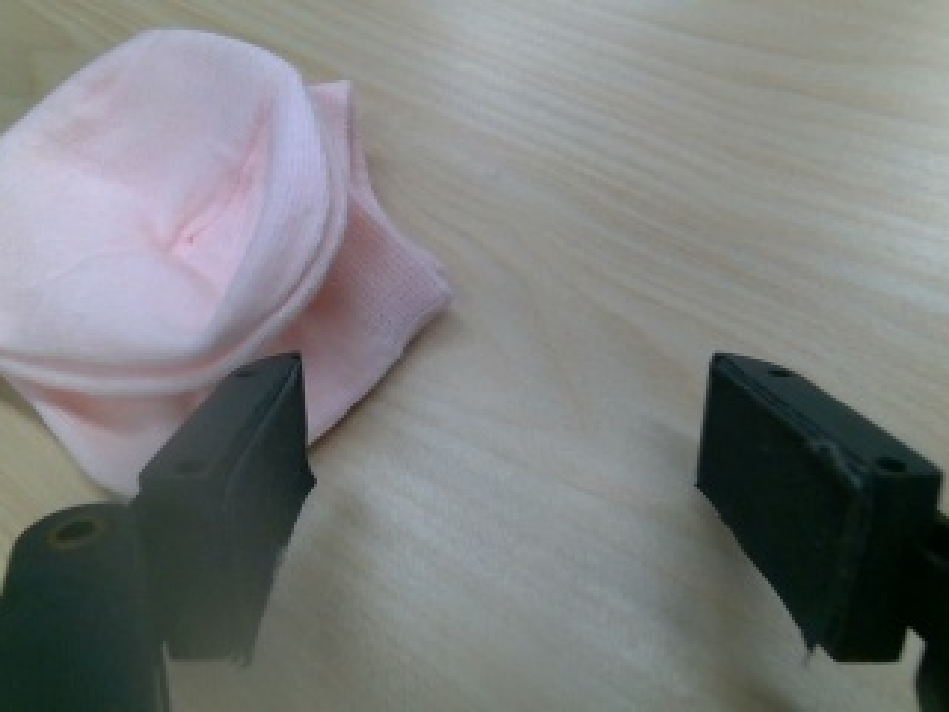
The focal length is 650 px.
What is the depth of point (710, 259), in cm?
13.3
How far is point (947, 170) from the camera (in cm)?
14.1
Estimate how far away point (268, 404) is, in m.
0.078
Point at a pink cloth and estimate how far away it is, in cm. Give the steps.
Location: (161, 244)
Endpoints: (48, 422), (343, 84)
Size in pixels = sqrt((343 - 48)^2 + (422 - 84)^2) = 449 px
Actual size ≈ 9.5 cm
Depth = focal length * actual size / size in pixels = 650 * 9.5 / 449 = 13.8 cm
